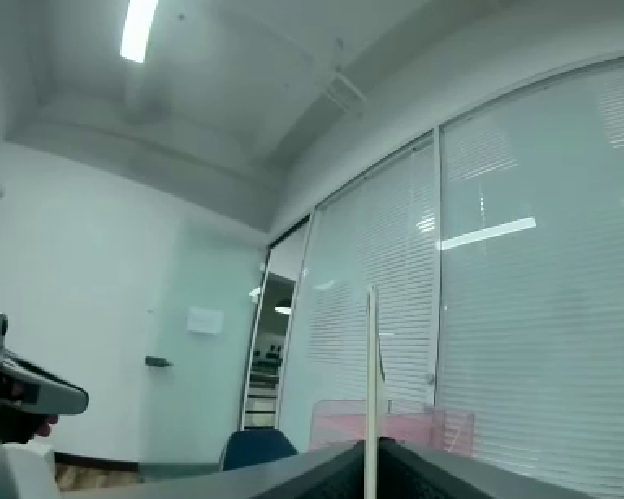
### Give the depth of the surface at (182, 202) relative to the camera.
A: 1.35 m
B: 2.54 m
B

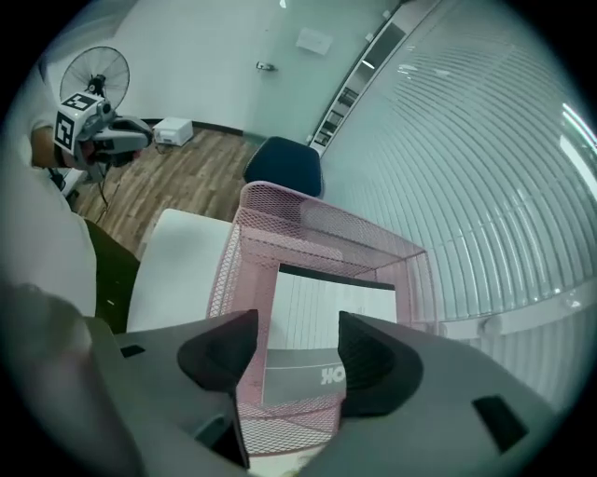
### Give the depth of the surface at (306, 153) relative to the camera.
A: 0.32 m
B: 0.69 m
B

